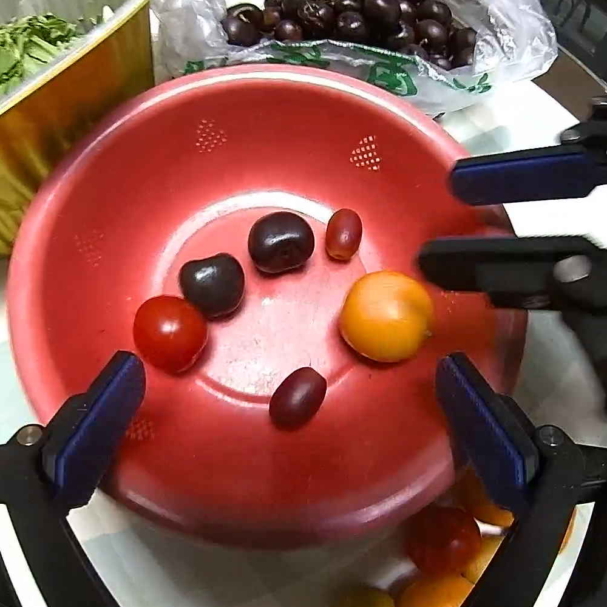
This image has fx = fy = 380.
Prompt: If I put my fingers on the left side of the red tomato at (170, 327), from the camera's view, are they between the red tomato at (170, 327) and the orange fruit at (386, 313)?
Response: no

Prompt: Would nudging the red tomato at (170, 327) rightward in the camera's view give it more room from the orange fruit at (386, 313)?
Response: no

